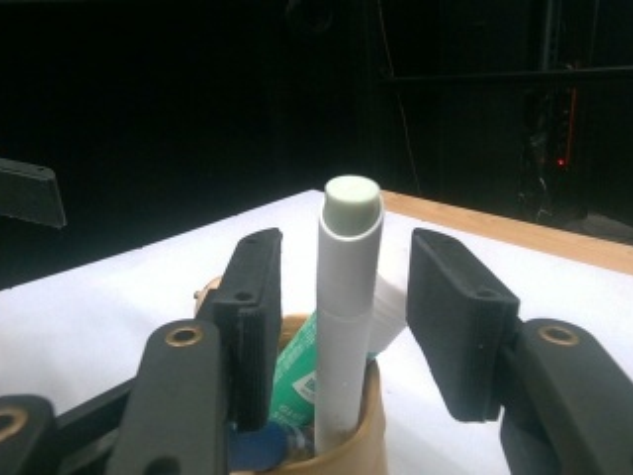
A string stretched from point column 165, row 34 to point column 90, row 240 would measure 22.3 inches.
The estimated distance from point column 50, row 94 to point column 72, row 206 is 10.5 inches.
The depth of point column 608, row 111 is 68.0 inches.
From the lens, point column 165, row 34 is about 43.0 inches away.
The image puts point column 202, row 254 at a depth of 17.6 inches.
The estimated depth of point column 196, row 28 from the camera is 44.8 inches.
Looking through the camera, point column 90, row 240 is about 42.8 inches away.
Looking through the camera, point column 72, row 206 is about 41.2 inches away.
